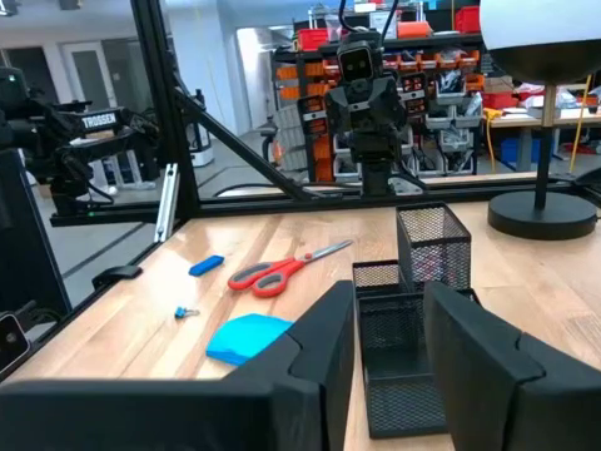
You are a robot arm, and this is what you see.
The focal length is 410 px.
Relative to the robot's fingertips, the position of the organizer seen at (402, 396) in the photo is lower.
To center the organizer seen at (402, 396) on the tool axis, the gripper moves 0.031 meters right and 0.174 meters down.
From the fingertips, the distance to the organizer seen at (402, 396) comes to 0.231 meters.
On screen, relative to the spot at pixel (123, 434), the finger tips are higher.
